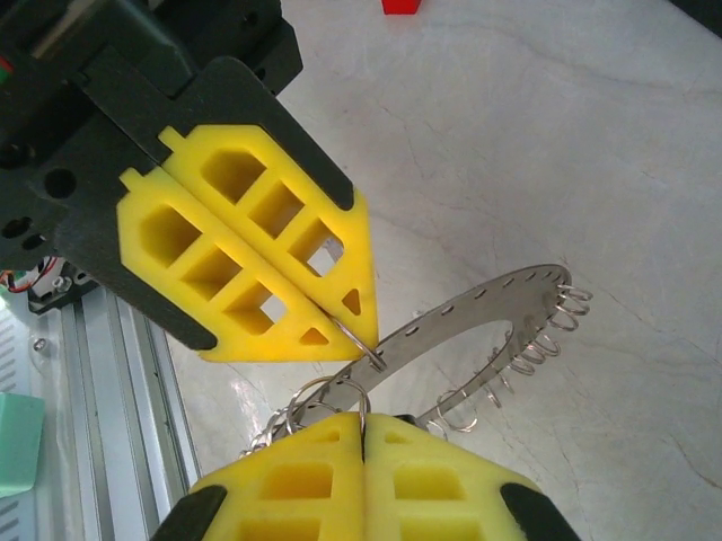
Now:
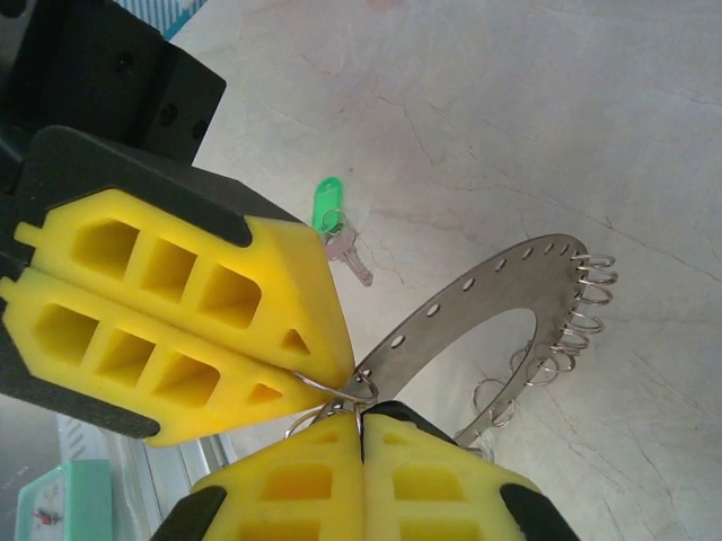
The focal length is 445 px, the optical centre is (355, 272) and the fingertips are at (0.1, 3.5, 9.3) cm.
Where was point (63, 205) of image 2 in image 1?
[213, 125]
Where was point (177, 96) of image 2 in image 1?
[269, 63]
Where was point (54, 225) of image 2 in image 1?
[197, 139]
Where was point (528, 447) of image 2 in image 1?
[469, 436]
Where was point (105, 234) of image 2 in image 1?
[230, 161]
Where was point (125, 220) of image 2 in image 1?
[257, 155]
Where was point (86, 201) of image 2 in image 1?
[233, 128]
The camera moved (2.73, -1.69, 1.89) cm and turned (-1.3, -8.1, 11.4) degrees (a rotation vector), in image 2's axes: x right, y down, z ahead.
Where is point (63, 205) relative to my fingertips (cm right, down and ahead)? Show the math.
In image 1: (213, 125)
Lens distortion: small
With the camera's turn undone = (213, 125) rotated by (1.3, 8.1, -11.4) degrees = (253, 144)
Parallax in x = 253 − 63 = 190 px
Pixels from centre = 253 − 355 = -102 px
Depth = (focal length × move right − pixels from centre × move ahead) ÷ parallax = (445 × 2.73 − (-102) × 1.89) ÷ 190 = (1214.85 − (-192.78)) ÷ 190 = 1407.63 ÷ 190 = 7.4 cm
Right of the camera = (x − centre x) × depth ÷ focal length = (63 − 355) × 7.4 ÷ 445 = -4.9 cm
Down from the camera = (y − centre y) × depth ÷ focal length = (205 − 272) × 7.4 ÷ 445 = -1.1 cm
From the fingertips = (right, down, depth) − fingertips = (-4.9, -1.1, 7.4) − (0.1, 3.5, 9.3) = (-5.0, -4.6, -1.9) cm
Is that point where the fingertips would close? no
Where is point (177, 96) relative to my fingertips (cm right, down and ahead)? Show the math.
In image 1: (269, 63)
Lens distortion: small
With the camera's turn undone = (269, 63) rotated by (1.3, 8.1, -11.4) degrees = (292, 70)
Parallax in x = 292 − 177 = 115 px
Pixels from centre = 292 − 355 = -63 px
Depth = (focal length × move right − pixels from centre × move ahead) ÷ parallax = (445 × 2.73 − (-63) × 1.89) ÷ 115 = (1214.85 − (-119.07)) ÷ 115 = 1333.92 ÷ 115 = 11.6 cm
Right of the camera = (x − centre x) × depth ÷ focal length = (177 − 355) × 11.6 ÷ 445 = -4.6 cm
Down from the camera = (y − centre y) × depth ÷ focal length = (96 − 272) × 11.6 ÷ 445 = -4.6 cm
From the fingertips = (right, down, depth) − fingertips = (-4.6, -4.6, 11.6) − (0.1, 3.5, 9.3) = (-4.7, -8.1, 2.3) cm
Is that point where the fingertips would close? no
